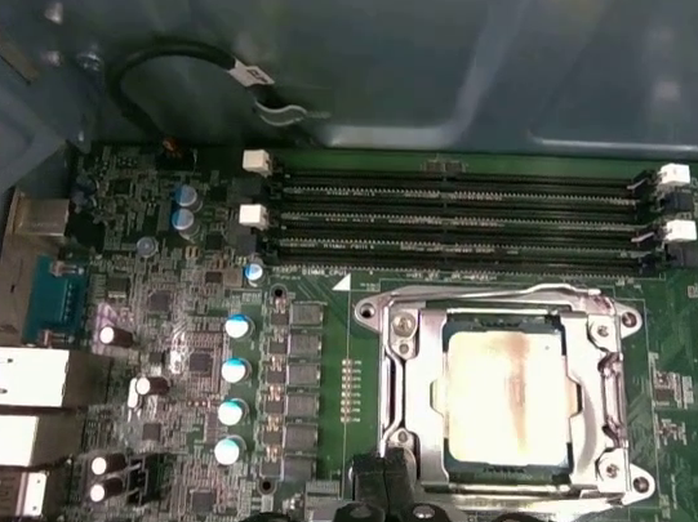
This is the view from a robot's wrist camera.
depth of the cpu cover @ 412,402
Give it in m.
Roughly 0.170 m.
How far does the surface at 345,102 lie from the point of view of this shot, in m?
I'd estimate 0.174 m.
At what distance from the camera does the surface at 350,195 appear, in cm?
About 19.1 cm.
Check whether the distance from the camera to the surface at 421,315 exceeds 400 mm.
no
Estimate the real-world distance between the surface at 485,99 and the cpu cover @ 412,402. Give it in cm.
roughly 10.2 cm
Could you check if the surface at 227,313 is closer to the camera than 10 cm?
no
